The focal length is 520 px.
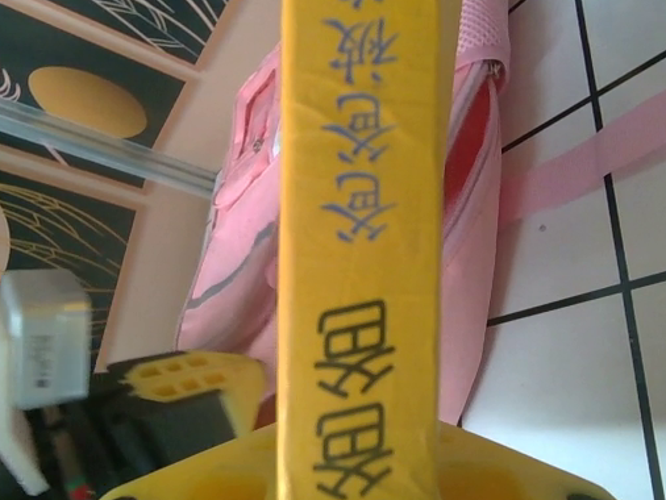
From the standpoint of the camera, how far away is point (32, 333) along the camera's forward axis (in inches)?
6.81

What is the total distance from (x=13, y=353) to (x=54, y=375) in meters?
0.016

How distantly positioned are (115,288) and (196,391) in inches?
27.76

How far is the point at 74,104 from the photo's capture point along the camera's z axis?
83.9cm

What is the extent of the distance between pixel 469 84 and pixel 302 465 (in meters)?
0.263

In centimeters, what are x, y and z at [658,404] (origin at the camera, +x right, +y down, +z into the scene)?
(12.1, 5.7, 19.0)

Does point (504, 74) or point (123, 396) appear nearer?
point (123, 396)

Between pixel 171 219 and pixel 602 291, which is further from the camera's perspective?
pixel 171 219

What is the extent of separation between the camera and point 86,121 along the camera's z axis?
87.7 cm

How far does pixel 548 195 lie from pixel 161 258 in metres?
0.777

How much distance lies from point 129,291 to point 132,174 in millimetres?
219

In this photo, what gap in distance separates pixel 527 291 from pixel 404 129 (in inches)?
9.30

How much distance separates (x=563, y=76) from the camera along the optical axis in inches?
10.83

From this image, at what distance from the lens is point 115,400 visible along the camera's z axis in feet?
0.699

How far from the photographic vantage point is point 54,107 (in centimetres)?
84.7

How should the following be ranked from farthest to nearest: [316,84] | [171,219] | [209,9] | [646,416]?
1. [171,219]
2. [209,9]
3. [646,416]
4. [316,84]

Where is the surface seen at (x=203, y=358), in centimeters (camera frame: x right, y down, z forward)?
(-6.5, 5.4, 26.0)

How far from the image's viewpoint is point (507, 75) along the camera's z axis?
298 mm

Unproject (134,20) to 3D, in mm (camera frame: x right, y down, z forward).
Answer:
(-257, -298, 671)

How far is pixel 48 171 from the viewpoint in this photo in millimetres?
871

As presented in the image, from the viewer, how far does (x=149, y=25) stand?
676mm

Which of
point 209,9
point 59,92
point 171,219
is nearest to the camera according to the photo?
point 209,9

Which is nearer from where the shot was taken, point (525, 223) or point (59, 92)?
point (525, 223)
